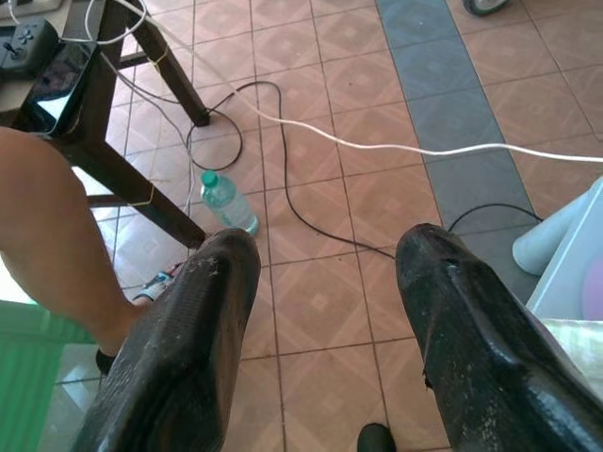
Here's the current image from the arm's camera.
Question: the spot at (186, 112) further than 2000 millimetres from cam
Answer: No.

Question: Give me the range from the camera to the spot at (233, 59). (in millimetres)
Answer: It's roughly 1118 millimetres from the lens.

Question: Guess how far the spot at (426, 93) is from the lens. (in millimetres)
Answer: The camera is 967 millimetres from the spot at (426, 93).

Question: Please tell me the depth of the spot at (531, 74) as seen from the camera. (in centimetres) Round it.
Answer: Approximately 94 centimetres.

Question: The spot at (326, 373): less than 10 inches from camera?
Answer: No.

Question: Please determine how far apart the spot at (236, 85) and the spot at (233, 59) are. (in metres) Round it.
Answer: Roughly 0.10 metres in a straight line.

